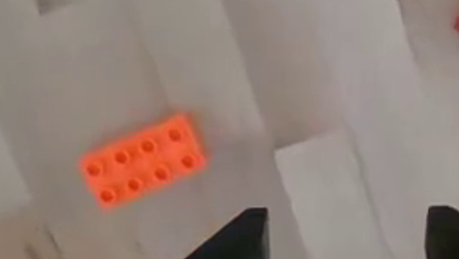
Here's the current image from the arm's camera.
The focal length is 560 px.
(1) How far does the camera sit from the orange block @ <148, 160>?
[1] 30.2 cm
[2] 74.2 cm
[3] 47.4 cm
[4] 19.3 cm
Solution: 1
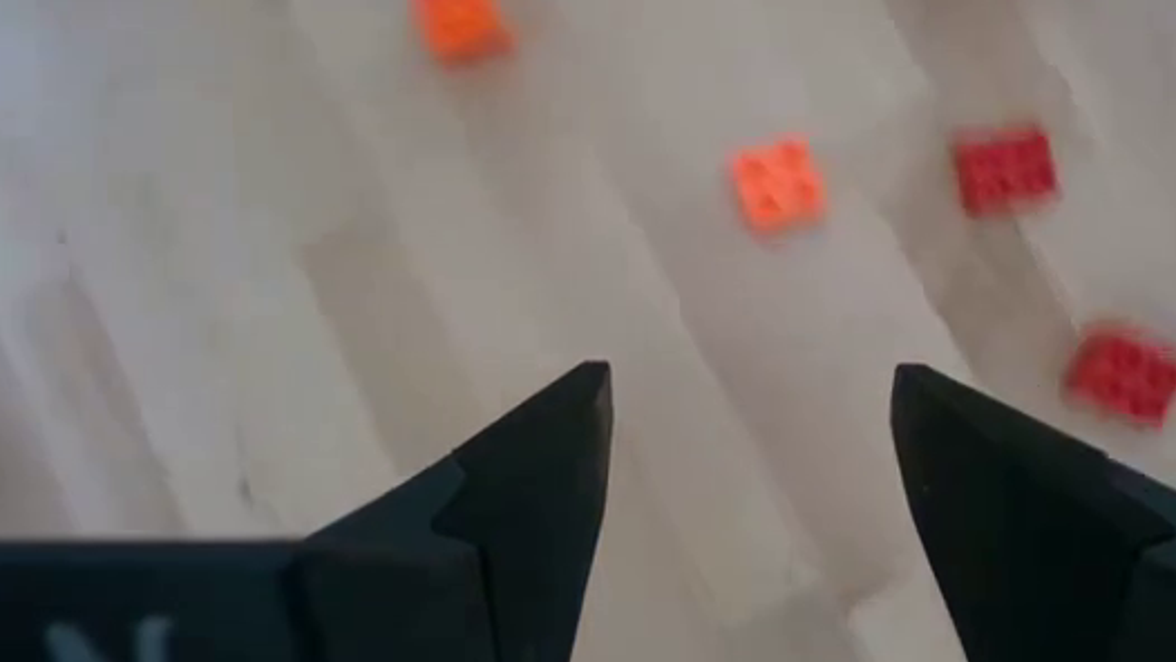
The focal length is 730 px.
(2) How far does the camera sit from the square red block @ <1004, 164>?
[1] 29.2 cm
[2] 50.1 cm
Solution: 1
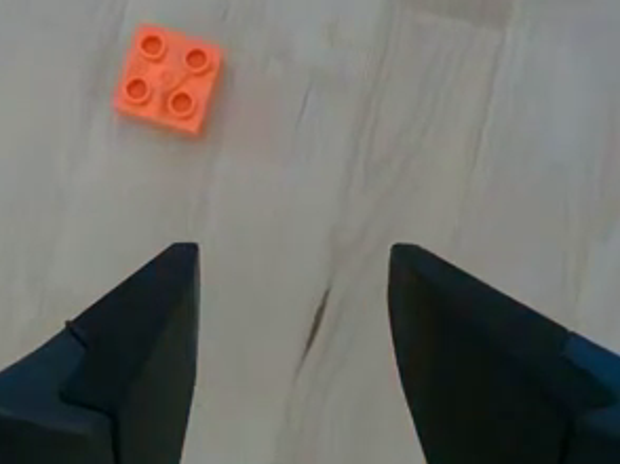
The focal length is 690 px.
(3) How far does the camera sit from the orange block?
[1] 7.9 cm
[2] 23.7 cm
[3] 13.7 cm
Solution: 2
